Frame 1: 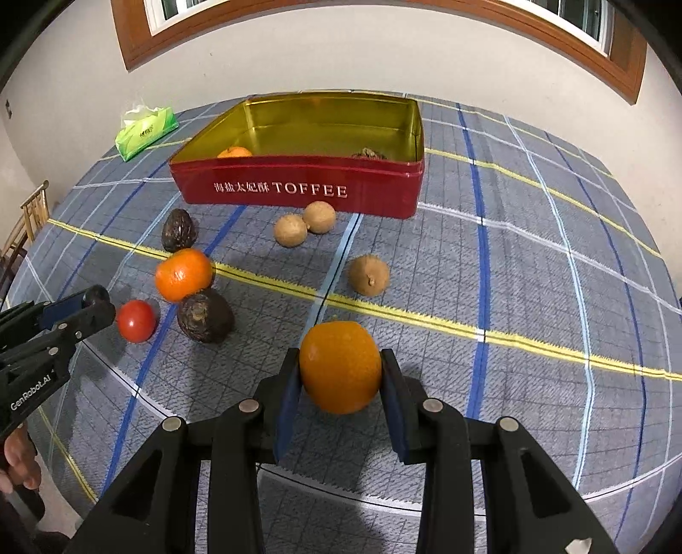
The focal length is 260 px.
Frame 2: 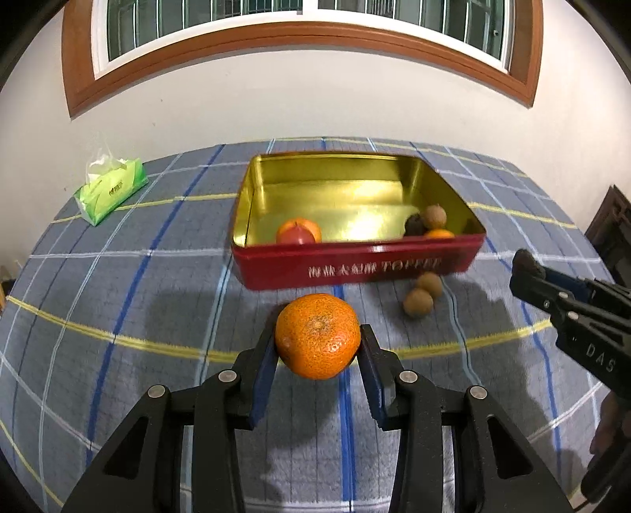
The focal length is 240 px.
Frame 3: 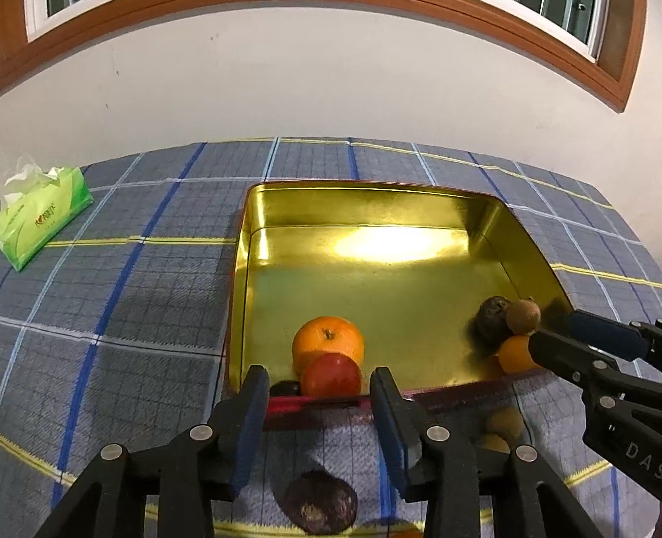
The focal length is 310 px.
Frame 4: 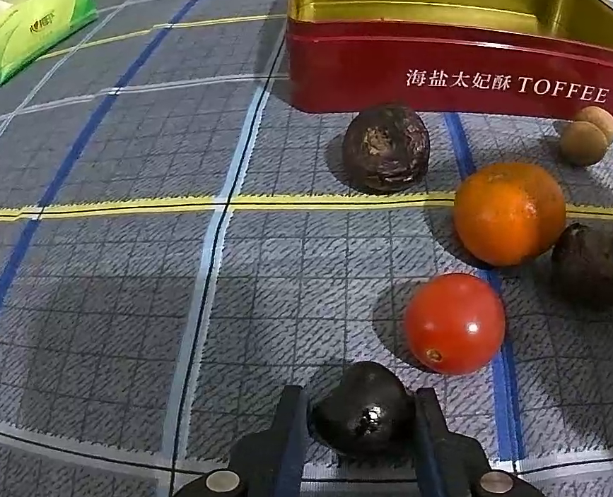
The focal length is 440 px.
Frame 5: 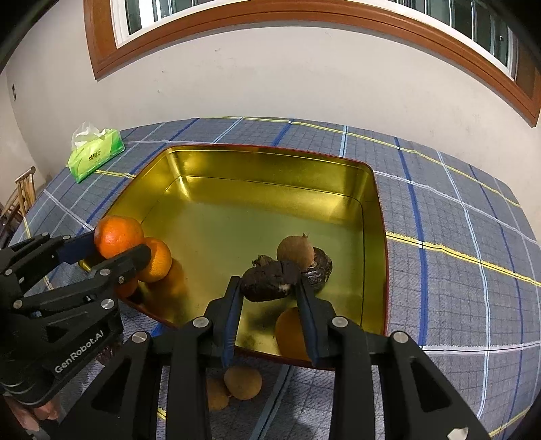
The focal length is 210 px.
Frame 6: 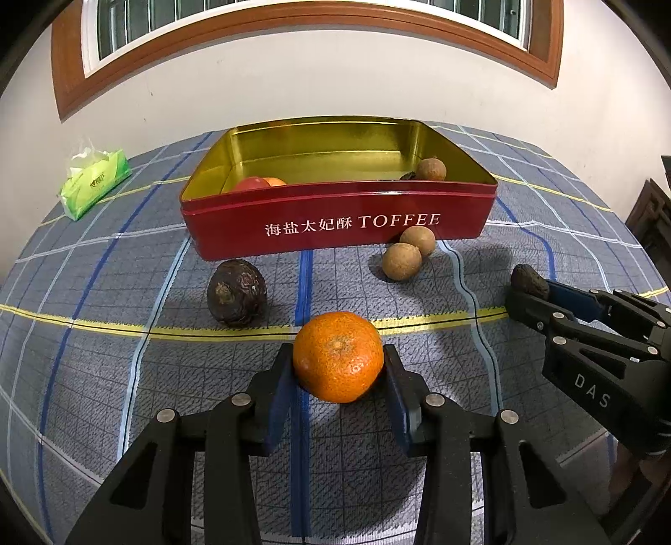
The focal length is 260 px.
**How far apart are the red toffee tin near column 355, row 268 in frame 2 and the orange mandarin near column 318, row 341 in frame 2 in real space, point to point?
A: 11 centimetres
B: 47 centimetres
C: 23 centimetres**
A

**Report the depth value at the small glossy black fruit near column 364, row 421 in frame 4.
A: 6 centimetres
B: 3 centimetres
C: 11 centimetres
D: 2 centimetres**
C

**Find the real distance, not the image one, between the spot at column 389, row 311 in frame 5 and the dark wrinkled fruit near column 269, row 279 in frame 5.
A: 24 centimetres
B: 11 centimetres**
B

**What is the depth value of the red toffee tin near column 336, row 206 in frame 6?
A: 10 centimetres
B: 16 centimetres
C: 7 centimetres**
B

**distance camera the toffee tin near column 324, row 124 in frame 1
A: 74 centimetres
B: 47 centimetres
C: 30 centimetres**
C

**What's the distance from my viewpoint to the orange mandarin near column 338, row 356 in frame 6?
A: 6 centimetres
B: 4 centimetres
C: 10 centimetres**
C

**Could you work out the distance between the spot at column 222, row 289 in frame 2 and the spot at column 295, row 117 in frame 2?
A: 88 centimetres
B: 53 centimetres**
B

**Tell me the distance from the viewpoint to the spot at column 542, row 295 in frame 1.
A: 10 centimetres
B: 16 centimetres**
B

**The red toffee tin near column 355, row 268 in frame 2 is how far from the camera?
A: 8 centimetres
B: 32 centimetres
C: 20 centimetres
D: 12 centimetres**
C

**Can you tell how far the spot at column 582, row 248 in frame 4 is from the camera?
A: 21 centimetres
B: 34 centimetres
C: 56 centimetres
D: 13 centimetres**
D

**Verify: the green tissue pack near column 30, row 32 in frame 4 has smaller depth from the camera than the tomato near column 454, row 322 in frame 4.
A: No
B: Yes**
A

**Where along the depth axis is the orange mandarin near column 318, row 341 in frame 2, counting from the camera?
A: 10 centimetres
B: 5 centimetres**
A

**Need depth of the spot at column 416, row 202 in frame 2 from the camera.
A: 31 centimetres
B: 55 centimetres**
A

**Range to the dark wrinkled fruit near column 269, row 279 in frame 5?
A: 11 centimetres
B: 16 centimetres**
A

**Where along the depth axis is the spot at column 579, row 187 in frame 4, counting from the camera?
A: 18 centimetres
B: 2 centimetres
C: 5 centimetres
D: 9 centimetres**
A

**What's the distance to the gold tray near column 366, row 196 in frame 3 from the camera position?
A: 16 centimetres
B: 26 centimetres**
B

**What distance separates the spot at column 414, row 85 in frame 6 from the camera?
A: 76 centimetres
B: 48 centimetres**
B

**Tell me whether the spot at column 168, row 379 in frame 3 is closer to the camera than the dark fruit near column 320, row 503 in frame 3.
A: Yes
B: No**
B

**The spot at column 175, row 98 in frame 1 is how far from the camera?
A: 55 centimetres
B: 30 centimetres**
A

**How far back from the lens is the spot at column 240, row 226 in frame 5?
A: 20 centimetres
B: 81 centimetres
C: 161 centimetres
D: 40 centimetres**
A

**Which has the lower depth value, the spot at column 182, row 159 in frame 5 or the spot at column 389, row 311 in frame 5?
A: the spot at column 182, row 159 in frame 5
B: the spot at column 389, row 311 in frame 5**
B

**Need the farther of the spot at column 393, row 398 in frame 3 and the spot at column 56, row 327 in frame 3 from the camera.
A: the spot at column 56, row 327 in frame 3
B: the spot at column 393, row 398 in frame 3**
A

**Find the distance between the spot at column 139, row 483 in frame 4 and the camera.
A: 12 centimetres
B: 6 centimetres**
A

